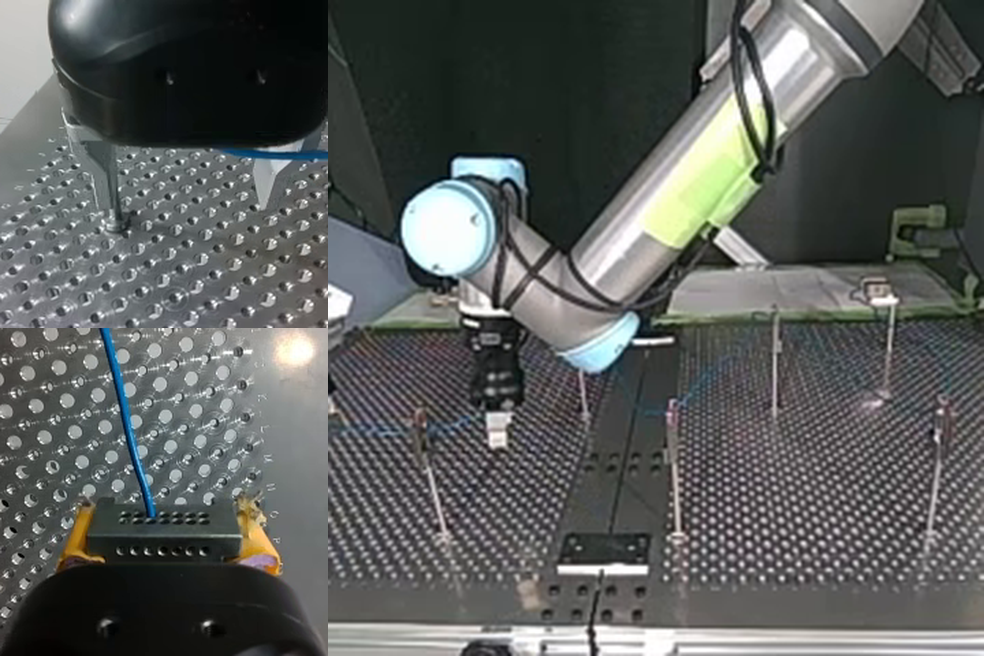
<question>How far apart, point to point, are the point at (36,253) and the point at (1,200)? (in centimeters)</question>
<answer>6.1 cm</answer>
<question>Straight-line distance, the point at (152,262) to the point at (182,212)? (in centimeters)</question>
<answer>4.9 cm</answer>
<question>How far back from the lens is the point at (1,200)? (in centimeters)</question>
<answer>29.9 cm</answer>
<question>What depth would a depth sensor at the camera report for the point at (282,227)? (in centimeters)</question>
<answer>27.2 cm</answer>
<question>Am I right that the point at (290,285) is closer to the camera than the point at (161,186), or not? (yes/no)</question>
<answer>yes</answer>
<question>depth from camera for the point at (36,253)
(in centimeters)</question>
<answer>26.1 cm</answer>
